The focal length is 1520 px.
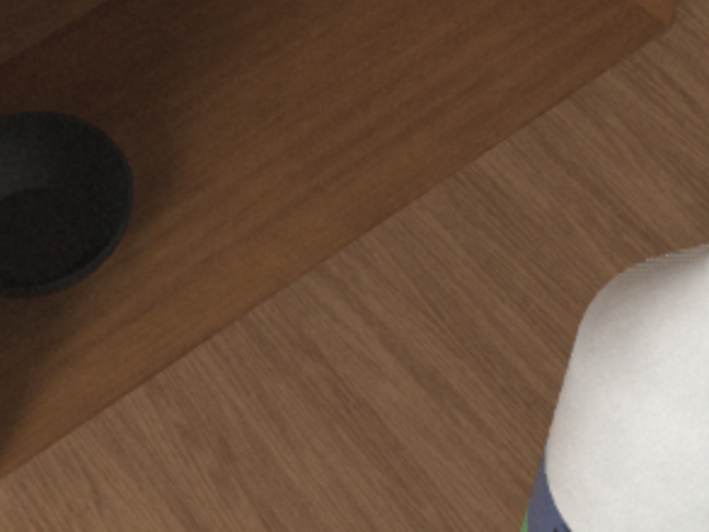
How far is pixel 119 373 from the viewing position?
2.479 feet

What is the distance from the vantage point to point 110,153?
789 mm

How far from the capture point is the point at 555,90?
0.854 m

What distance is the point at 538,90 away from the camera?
0.854 m

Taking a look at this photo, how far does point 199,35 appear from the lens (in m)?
0.873

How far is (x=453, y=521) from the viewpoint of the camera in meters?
0.726
